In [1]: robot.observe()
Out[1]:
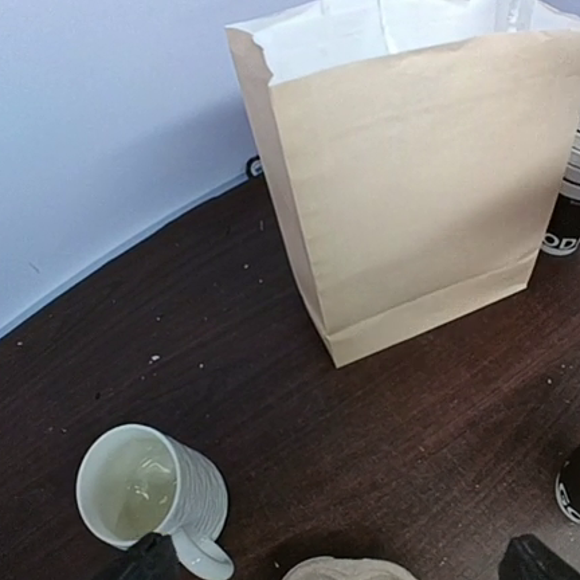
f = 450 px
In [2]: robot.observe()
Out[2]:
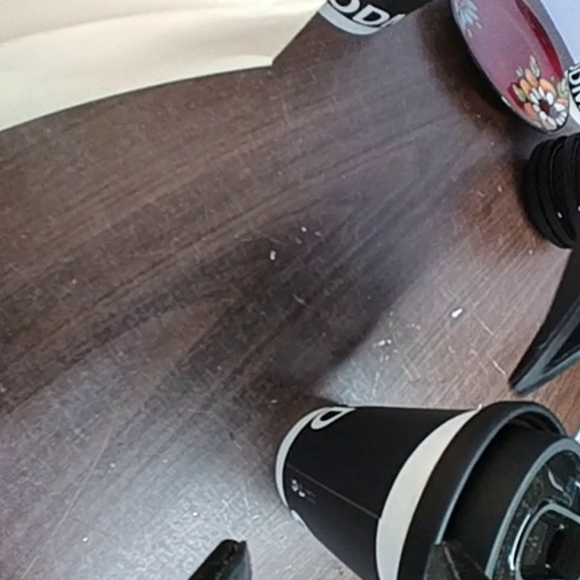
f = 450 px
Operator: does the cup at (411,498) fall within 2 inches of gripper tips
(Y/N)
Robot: Y
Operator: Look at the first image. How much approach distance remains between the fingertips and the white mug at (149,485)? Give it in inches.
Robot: Roughly 7.8 inches.
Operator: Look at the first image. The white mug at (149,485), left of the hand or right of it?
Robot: Looks like left.
